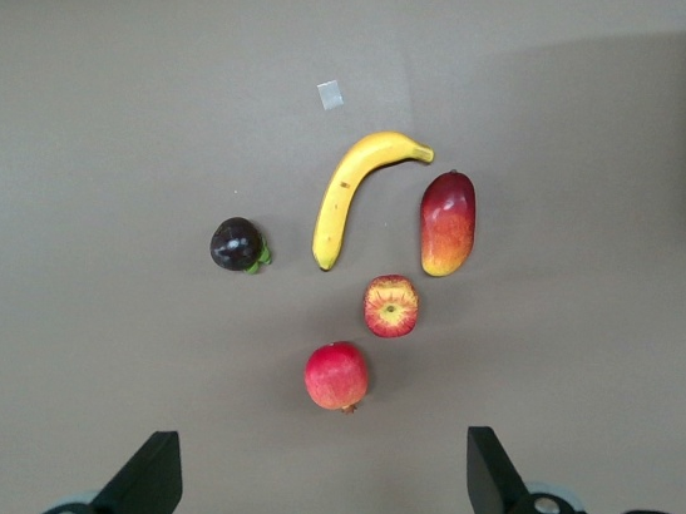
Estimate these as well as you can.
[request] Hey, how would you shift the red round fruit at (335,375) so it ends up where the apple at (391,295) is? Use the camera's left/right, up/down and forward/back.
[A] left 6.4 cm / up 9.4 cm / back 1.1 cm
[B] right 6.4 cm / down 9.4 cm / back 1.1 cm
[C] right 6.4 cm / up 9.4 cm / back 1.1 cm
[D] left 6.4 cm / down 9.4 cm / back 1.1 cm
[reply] [C]
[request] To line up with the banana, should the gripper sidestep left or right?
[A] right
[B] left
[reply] [A]
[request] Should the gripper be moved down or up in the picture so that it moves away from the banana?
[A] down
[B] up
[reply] [A]
